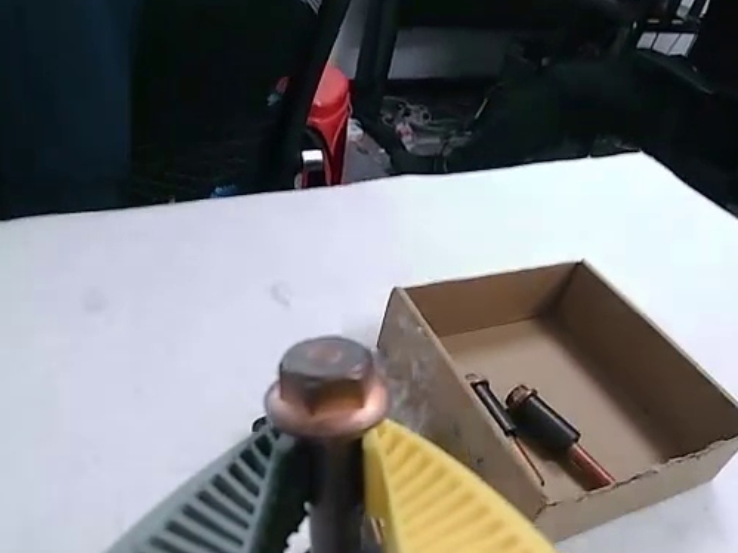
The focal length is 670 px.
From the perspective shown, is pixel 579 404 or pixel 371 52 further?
pixel 371 52

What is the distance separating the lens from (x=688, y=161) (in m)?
1.544

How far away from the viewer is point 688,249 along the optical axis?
0.710 metres

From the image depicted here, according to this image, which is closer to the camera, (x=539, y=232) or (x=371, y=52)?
(x=539, y=232)

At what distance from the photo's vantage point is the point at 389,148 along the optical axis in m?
2.162

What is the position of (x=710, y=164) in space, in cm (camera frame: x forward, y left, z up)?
(151.1, -76.6, 25.0)

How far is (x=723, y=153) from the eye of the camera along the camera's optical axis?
1486 mm

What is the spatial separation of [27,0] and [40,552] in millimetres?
433

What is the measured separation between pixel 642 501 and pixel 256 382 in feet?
0.828

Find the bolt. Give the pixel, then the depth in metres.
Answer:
[329,386], 0.117 metres

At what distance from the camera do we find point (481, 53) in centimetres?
253.0

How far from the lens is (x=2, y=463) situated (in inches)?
14.24

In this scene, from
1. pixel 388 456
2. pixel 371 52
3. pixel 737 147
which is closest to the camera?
pixel 388 456

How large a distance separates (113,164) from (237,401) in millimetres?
336

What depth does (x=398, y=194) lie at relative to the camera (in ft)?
2.214

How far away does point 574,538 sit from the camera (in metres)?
0.390

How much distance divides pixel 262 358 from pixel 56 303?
0.149 metres

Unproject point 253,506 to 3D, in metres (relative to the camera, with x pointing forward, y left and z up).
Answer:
(0.099, 0.017, -0.034)
